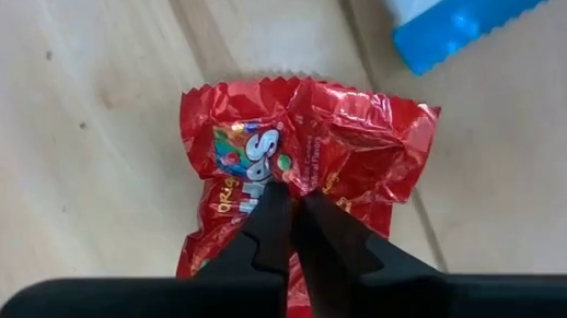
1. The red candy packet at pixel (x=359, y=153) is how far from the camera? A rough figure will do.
Looks like 0.10m.
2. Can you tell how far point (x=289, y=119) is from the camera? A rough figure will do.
The camera is 0.10m from point (x=289, y=119).
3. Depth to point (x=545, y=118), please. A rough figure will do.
0.09m, roughly.
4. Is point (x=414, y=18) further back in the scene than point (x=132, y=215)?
No.
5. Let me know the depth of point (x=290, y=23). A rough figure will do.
The depth is 0.09m.
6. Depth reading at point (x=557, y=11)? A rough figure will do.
Roughly 0.08m from the viewpoint.
